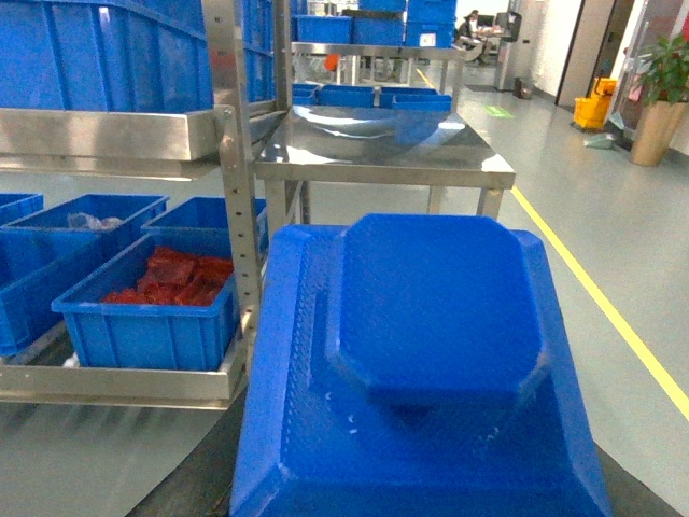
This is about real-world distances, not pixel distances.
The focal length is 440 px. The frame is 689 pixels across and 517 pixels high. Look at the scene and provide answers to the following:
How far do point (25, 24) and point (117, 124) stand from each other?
16.4 cm

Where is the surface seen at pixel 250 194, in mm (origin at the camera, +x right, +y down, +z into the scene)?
(-210, -150, 873)

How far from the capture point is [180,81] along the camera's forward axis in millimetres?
827

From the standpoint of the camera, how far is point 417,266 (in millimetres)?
65

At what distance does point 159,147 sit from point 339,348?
2.380ft

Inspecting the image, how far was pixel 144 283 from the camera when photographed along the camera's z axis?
1.194m

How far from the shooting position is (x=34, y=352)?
3.258ft

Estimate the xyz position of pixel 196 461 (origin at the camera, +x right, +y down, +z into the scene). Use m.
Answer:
(-0.025, 0.031, 0.070)

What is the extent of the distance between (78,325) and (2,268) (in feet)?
2.179

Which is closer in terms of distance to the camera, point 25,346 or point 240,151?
point 240,151

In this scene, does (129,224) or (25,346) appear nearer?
(25,346)

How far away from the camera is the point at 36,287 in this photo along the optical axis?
3.391 feet

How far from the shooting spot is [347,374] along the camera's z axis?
5.8cm

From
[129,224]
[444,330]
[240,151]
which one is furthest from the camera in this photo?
[129,224]

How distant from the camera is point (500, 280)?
65mm

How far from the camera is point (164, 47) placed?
759 mm

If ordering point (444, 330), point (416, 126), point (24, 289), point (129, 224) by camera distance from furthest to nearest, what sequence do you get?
point (129, 224) > point (416, 126) > point (24, 289) > point (444, 330)

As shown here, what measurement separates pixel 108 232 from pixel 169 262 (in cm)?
26.3

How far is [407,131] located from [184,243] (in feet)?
2.456

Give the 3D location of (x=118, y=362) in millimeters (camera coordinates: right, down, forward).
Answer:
(-521, 206, 958)

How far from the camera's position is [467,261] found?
0.066 meters

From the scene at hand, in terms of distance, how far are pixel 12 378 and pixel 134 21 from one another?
31.38 inches

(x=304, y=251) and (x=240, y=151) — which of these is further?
(x=240, y=151)
